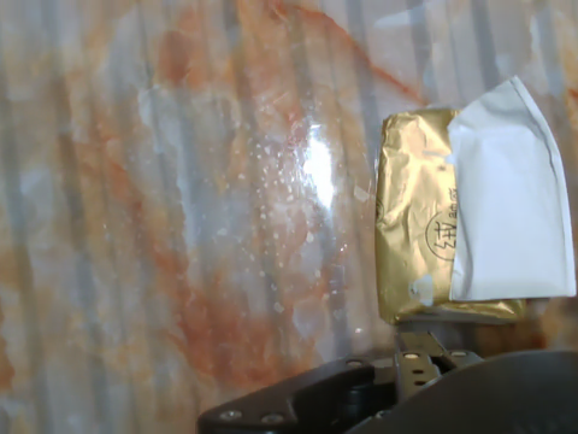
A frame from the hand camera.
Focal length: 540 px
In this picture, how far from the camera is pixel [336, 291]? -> 40 cm
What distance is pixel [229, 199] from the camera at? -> 41 cm
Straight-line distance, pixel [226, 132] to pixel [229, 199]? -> 5 cm
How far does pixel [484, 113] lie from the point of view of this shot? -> 33 cm
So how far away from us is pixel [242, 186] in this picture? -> 41 cm
